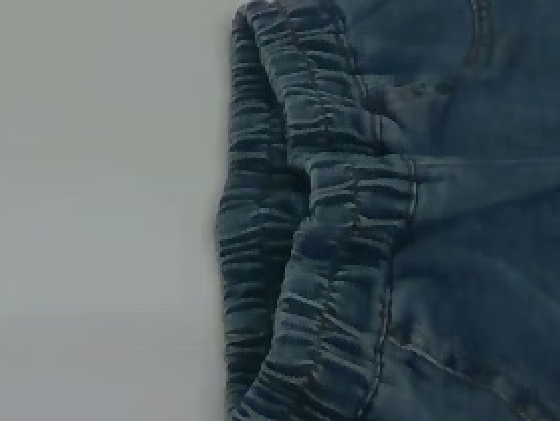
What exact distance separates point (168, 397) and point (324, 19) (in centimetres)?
21.2

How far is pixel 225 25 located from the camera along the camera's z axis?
59.9 centimetres

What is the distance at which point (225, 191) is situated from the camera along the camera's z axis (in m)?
0.532

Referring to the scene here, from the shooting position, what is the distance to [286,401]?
459mm

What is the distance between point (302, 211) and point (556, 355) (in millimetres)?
113

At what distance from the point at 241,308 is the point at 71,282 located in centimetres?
7.0

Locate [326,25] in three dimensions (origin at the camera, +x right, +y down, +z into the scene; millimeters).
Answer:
(21, -87, 590)

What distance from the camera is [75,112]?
555 millimetres

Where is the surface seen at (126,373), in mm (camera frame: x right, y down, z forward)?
(-59, 63, 476)

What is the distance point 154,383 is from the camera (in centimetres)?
47.5

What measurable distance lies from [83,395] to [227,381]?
2.20 inches

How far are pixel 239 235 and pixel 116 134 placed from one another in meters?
0.081

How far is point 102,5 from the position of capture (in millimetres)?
599

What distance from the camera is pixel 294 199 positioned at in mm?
517

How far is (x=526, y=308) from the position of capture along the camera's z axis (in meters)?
0.502

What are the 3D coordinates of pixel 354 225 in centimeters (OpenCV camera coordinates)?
(3.0, 0.6, 49.8)

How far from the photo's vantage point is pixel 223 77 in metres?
0.577

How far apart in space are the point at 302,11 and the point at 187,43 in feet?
0.186
